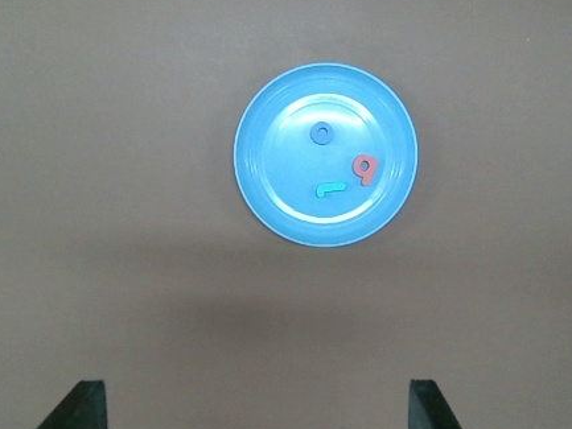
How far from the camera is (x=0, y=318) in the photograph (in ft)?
1.956

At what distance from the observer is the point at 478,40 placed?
1.825ft

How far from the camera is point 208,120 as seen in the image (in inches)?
22.26

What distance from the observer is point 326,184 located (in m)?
0.571

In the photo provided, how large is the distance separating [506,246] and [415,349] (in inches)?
6.35

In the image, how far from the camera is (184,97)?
56.1 cm

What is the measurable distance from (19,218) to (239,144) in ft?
0.871

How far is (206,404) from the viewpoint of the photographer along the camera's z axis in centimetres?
61.6

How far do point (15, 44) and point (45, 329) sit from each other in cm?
32.3

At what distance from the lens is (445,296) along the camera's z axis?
600mm

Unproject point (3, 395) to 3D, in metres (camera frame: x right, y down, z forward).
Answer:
(-0.334, 0.213, 0.611)

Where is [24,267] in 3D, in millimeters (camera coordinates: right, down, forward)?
(-299, 60, 587)

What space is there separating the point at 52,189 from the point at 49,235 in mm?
53

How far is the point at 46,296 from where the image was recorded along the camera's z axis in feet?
1.945

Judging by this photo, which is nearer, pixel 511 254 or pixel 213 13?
pixel 213 13

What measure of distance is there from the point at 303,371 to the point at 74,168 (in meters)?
0.352

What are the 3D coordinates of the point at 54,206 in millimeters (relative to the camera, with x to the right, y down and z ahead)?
(-260, -9, 577)

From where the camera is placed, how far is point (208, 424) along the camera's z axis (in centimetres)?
62.0

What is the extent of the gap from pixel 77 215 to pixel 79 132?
94 millimetres

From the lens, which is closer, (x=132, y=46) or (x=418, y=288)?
(x=132, y=46)

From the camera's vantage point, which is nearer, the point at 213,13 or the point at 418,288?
the point at 213,13
